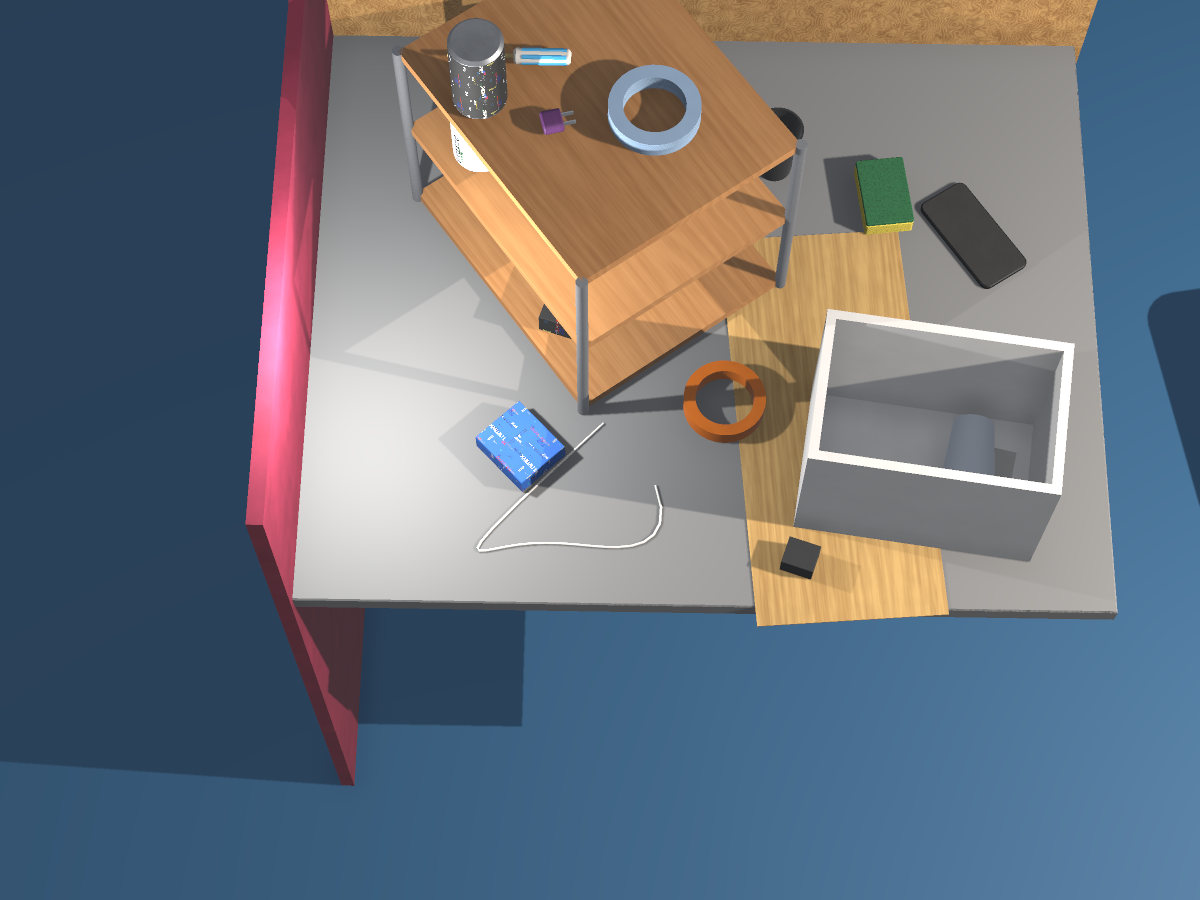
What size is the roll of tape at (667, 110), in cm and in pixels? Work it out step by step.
Real span ≈ 10.9 cm
Edges: (608, 110), (700, 110)
Span in the image = 700 − 608 = 92 px
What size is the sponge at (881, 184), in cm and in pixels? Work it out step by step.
Real span ≈ 10.5 cm
Edges: (877, 159), (890, 232)
Span in the image = √((890 − 877)² + (232 − 159)²) = 74 px
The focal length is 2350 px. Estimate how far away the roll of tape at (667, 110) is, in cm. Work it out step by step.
Depth = focal length × real span ÷ span in the image = 2350 × 10.9 ÷ 92 = 278.4 cm
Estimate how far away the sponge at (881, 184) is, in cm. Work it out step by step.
Depth = focal length × real span ÷ span in the image = 2350 × 10.5 ÷ 74 = 333.4 cm
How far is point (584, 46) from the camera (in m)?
2.846
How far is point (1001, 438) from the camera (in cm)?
302.5
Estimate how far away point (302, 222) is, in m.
2.981
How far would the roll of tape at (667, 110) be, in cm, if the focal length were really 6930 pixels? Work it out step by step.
Depth = focal length × real span ÷ span in the image = 6930 × 10.9 ÷ 92 = 821.1 cm
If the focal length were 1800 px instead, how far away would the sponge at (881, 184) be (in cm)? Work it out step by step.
Depth = focal length × real span ÷ span in the image = 1800 × 10.5 ÷ 74 = 255.4 cm
